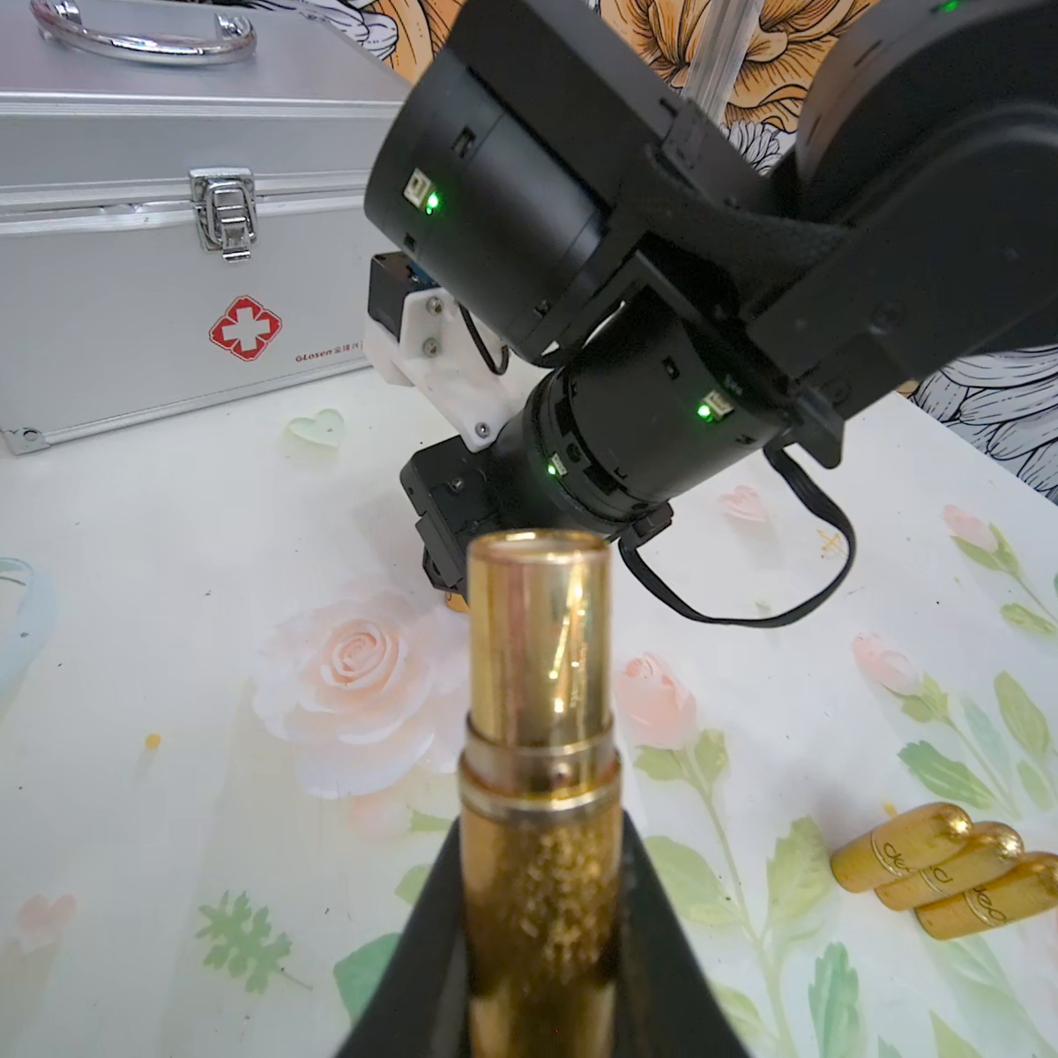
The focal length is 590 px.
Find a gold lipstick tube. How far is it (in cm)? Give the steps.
Pixel: (514, 894)
Edge pixels: (460, 796), (620, 793)
Apparent size = √((620 − 460)² + (796 − 793)²) = 160 px
Real size ≈ 1.8 cm
Depth = focal length × real size / apparent size = 590 × 1.8 / 160 = 6.6 cm
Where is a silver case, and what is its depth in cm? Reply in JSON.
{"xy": [32, 148], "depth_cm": 24.8}
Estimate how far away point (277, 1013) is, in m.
0.20
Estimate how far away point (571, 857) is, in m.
0.07
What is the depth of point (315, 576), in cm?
31.7
